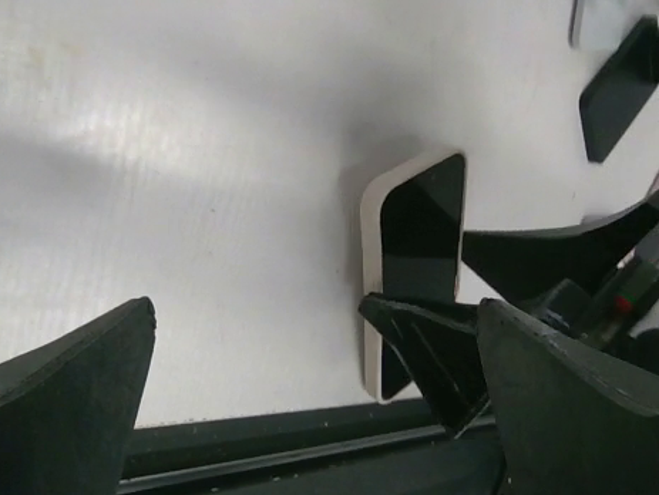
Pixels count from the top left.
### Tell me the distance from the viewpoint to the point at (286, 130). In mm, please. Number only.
249

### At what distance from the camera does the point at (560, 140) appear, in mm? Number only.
417

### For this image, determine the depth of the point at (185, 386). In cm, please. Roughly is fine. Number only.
25

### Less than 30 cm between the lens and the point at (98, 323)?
Yes

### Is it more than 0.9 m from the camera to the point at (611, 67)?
No

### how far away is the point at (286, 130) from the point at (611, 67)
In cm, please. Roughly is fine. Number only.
31

